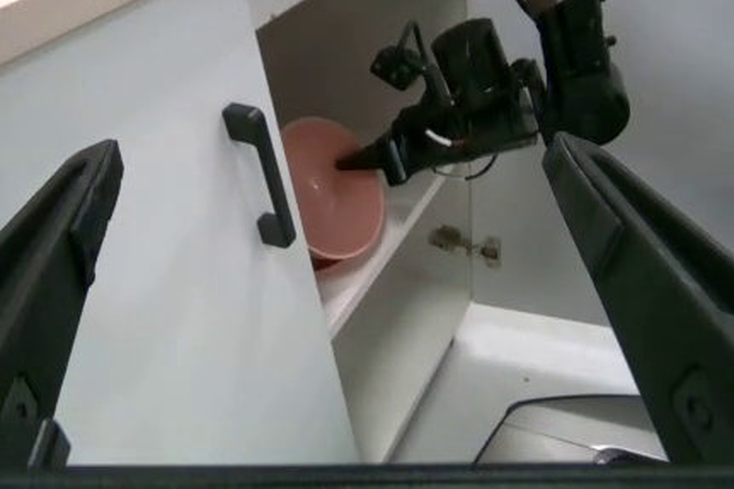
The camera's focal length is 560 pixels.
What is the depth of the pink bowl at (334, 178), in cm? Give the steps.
Actual span ≈ 15.0 cm
Edge pixels: (320, 120), (354, 256)
Apparent span = √((354 − 320)² + (256 − 120)²) = 140 px
Depth = focal length × actual span ÷ apparent span = 560 × 15.0 ÷ 140 = 60.0 cm
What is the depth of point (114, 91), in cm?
22.9
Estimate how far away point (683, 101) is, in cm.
60.1
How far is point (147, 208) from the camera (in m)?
0.257
